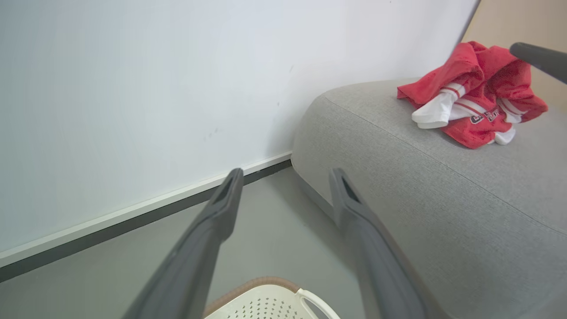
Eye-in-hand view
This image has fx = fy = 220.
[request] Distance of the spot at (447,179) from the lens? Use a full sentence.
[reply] The spot at (447,179) has a depth from the camera of 33.4 cm.
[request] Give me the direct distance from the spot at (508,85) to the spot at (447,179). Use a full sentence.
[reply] The spot at (508,85) and the spot at (447,179) are 17.9 cm apart.
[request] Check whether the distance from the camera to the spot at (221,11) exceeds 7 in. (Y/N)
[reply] Y.
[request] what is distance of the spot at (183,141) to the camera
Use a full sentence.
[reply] The z-distance from the camera to the spot at (183,141) is 47.5 cm.
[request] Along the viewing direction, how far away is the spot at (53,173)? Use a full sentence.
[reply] The z-distance from the camera to the spot at (53,173) is 34.7 cm.
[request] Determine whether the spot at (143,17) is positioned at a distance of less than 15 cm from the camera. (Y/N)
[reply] N.
